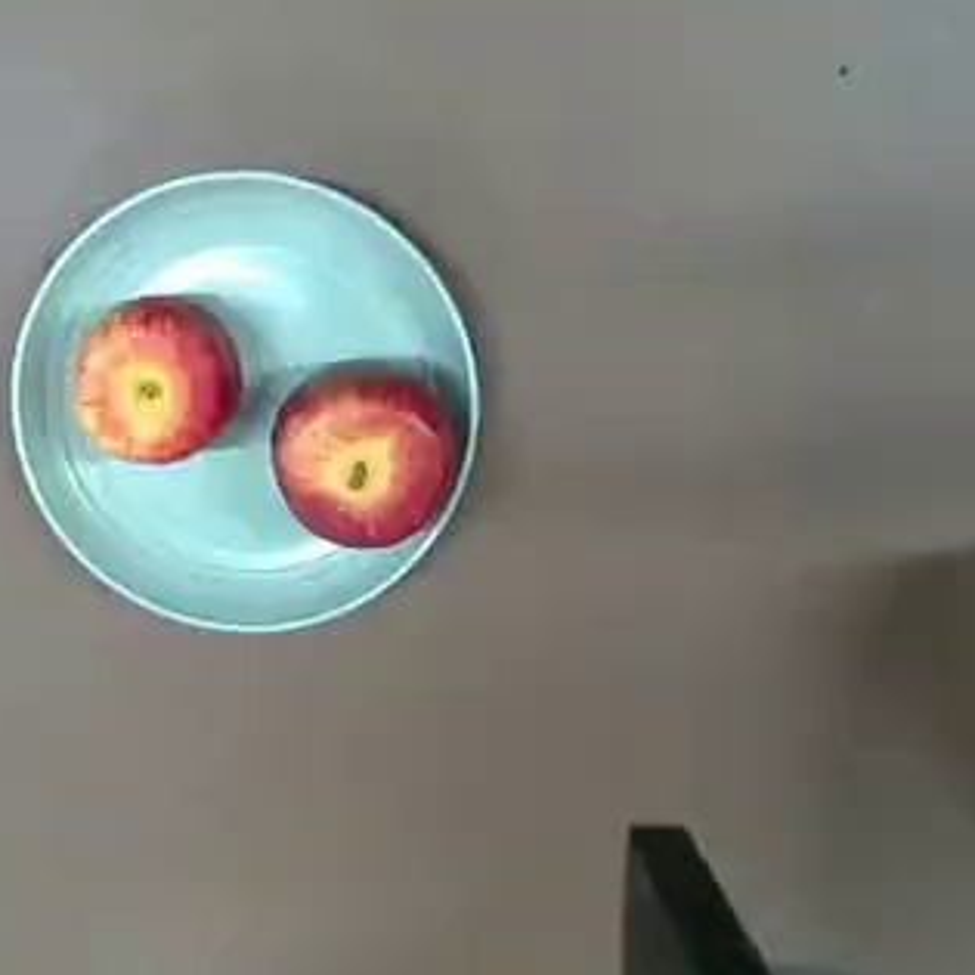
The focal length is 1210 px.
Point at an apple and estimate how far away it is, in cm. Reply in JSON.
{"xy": [156, 360], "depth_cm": 47.0}
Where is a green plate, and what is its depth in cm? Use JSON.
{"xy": [314, 283], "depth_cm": 51.9}
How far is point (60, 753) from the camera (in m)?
0.58
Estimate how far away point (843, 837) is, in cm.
57.0
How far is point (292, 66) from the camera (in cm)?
51.0
